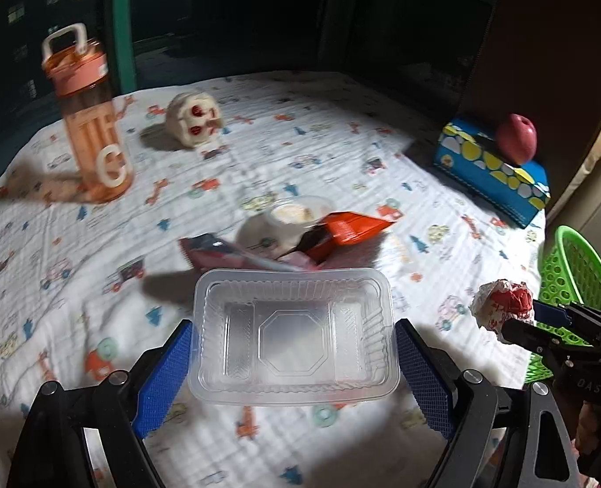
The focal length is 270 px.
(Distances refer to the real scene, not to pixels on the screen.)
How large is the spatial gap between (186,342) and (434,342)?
0.748ft

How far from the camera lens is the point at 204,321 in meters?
0.116

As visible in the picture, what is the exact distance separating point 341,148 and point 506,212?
1.046ft

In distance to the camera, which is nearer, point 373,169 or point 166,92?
point 373,169

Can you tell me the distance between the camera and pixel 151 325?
0.684 ft

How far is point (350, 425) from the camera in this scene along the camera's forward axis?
177mm

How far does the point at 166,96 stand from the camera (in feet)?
1.469

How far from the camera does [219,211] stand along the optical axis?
0.305m

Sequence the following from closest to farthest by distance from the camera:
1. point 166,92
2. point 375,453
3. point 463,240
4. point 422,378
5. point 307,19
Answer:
point 422,378 → point 375,453 → point 463,240 → point 166,92 → point 307,19

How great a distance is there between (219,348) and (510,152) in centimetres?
47.8

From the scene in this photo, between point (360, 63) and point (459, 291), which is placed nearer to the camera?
point (459, 291)

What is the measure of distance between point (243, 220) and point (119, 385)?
0.249m

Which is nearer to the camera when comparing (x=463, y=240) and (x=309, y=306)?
(x=309, y=306)

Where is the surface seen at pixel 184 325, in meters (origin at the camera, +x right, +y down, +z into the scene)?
(-0.049, 0.034, 0.103)

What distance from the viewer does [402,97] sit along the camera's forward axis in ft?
2.201

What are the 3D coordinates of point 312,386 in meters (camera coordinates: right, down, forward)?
(0.006, 0.063, 0.108)

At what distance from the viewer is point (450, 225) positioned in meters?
0.342

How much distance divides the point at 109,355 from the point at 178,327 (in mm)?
154

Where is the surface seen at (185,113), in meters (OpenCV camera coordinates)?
(-0.165, -0.190, 0.335)

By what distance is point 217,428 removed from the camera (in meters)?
0.164

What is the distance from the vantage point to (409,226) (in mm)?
330

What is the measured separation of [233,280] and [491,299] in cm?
19.8

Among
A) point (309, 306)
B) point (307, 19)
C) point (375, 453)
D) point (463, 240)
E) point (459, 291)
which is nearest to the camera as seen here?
point (309, 306)
